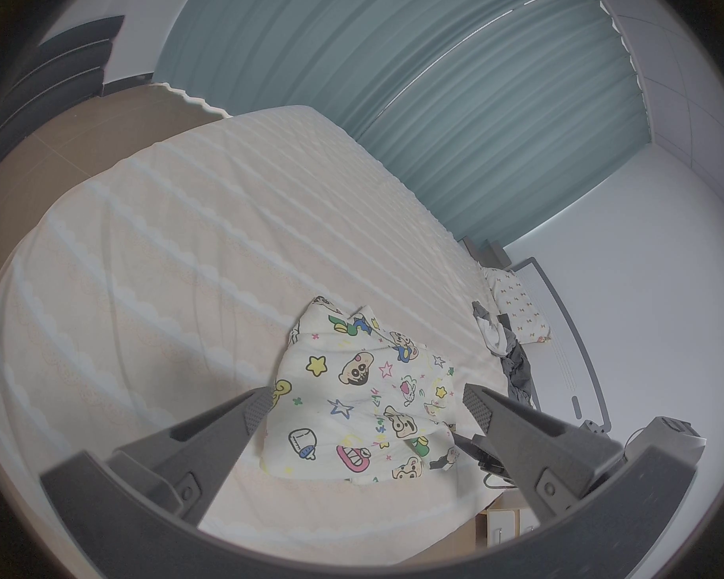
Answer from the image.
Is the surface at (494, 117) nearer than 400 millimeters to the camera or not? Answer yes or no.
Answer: No
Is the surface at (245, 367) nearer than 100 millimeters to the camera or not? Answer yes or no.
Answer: No
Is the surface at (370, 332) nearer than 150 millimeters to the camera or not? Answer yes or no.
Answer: No
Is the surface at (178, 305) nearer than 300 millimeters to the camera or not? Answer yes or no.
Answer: Yes
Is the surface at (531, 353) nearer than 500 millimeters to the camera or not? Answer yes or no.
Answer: No
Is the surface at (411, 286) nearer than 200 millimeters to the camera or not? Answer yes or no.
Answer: No
